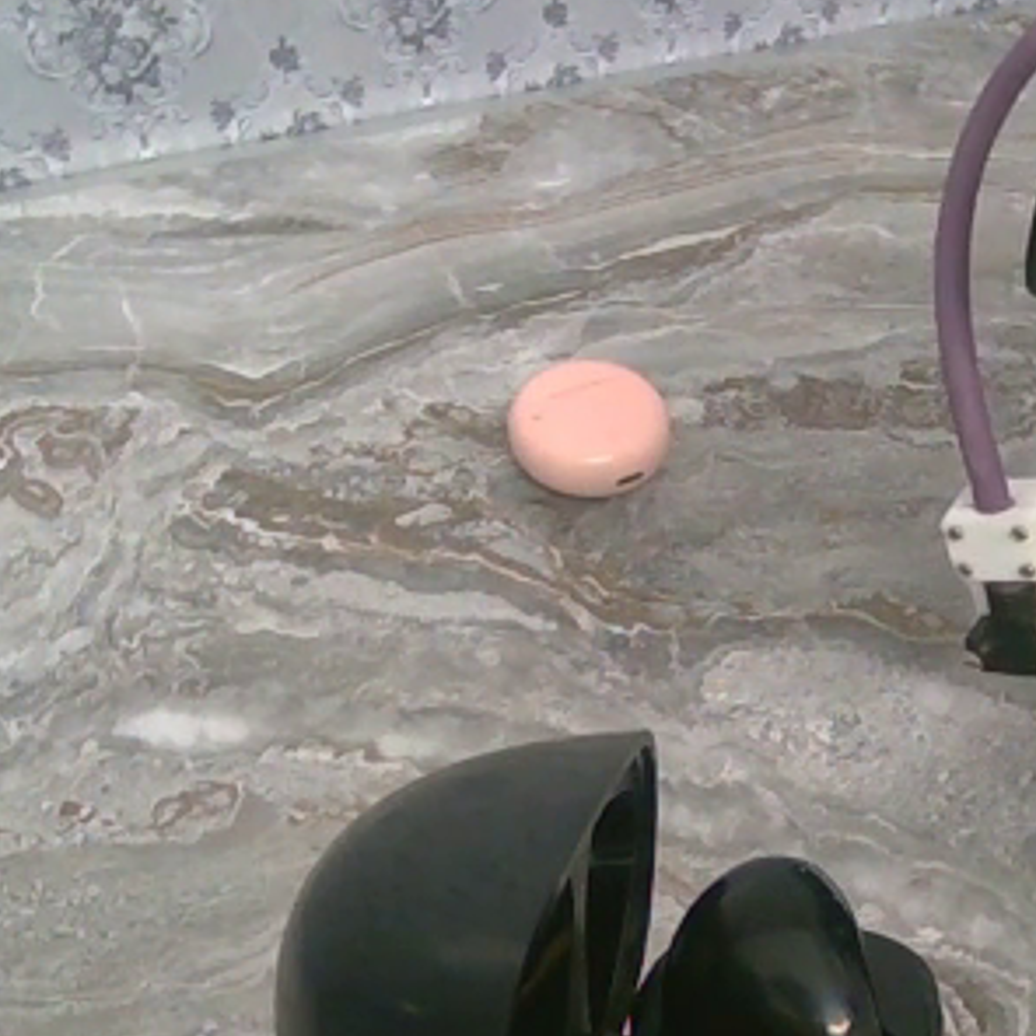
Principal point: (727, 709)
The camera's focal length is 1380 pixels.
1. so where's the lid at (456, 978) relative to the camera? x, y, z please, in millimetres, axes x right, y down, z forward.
(-13, 13, 66)
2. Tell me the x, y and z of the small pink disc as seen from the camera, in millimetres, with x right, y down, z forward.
(-41, -85, 413)
